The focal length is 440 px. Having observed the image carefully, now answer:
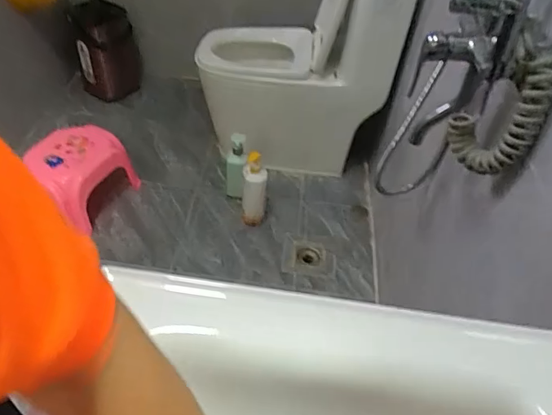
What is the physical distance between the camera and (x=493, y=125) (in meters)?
0.658

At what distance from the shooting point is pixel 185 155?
6.124 ft

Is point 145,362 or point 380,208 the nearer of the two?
point 145,362

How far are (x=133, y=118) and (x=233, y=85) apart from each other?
69.4 centimetres

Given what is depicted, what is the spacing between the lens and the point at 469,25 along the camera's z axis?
642 mm

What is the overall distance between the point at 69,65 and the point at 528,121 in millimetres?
1863

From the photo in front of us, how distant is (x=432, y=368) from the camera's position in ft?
1.190

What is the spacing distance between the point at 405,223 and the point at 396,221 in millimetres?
28

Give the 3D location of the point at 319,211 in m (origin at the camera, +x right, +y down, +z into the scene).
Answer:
(0.144, 0.013, 1.510)

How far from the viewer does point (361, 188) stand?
1651mm

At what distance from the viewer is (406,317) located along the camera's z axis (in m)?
0.374

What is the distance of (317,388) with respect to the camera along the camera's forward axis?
0.362 metres

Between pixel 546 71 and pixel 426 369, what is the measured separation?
1.321ft

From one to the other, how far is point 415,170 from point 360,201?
0.690 meters

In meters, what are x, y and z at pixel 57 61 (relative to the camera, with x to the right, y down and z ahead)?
(-0.952, -0.636, 1.855)

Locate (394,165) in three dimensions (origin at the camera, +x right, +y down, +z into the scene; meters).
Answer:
(0.250, -0.090, 0.976)

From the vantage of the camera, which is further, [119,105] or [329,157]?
[119,105]

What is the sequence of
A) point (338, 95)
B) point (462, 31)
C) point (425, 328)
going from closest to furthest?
point (425, 328) → point (462, 31) → point (338, 95)

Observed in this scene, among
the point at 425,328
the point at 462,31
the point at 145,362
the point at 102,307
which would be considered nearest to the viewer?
the point at 102,307

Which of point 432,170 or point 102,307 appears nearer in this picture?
point 102,307

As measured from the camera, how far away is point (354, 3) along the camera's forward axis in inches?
50.81

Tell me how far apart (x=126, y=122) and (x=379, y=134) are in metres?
1.132

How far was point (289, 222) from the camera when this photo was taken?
1.502 meters
